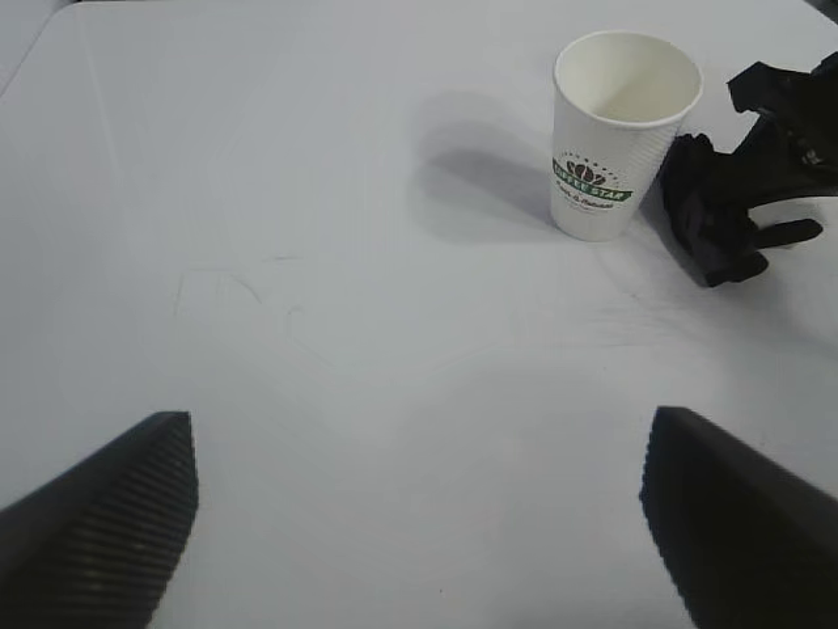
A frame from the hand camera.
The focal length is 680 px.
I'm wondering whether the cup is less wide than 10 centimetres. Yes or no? Yes
